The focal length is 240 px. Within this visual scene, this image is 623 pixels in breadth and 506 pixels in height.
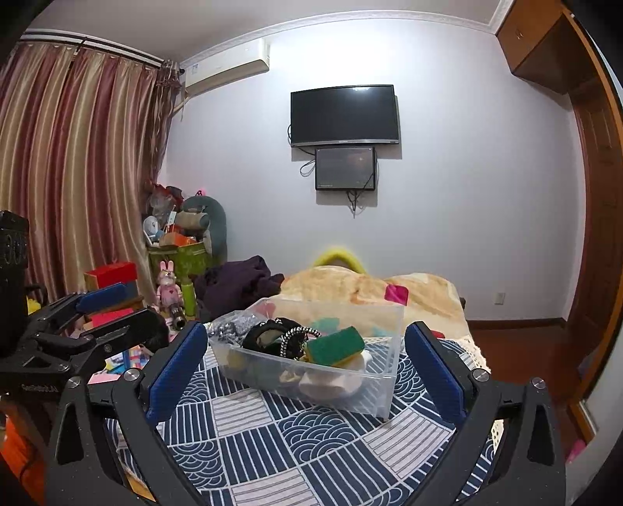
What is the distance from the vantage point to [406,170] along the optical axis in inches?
55.60

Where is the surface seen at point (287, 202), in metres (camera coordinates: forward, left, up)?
(1.717, 0.125, 0.401)

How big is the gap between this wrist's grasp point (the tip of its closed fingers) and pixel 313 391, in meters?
0.178

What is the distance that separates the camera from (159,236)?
1674mm

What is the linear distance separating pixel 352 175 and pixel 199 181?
1.321 meters

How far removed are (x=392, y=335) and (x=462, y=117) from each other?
5.463 feet

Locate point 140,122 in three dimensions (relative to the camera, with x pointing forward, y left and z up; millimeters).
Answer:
(1513, 1459, 1212)

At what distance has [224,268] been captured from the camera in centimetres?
98.0

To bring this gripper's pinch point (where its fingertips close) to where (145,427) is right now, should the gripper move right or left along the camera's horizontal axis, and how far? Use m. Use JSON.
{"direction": "left", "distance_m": 0.044}

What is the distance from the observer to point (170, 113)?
1775 mm

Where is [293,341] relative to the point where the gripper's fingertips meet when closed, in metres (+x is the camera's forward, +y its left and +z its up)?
(0.167, 0.015, -0.071)

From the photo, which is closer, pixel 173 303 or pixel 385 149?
pixel 173 303

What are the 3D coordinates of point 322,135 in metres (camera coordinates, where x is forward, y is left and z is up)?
(1.460, -0.121, 0.821)

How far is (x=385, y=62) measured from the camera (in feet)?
4.074

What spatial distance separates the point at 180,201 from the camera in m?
1.886

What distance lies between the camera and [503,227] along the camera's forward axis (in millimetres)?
1258

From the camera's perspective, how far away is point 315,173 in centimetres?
153.4

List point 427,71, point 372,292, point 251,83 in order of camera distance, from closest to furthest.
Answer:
1. point 372,292
2. point 427,71
3. point 251,83

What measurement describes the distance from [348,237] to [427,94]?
1.208 m

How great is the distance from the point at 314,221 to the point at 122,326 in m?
1.619

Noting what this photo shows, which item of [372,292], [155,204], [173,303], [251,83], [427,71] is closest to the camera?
[372,292]

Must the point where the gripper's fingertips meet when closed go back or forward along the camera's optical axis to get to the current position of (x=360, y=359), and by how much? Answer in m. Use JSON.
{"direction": "forward", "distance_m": 0.140}

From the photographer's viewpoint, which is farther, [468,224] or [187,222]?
[187,222]

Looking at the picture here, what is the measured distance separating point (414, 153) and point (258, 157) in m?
1.128

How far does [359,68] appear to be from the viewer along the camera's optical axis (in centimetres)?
131.3

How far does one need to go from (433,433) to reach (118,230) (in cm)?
205.6

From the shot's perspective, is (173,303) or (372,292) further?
(173,303)
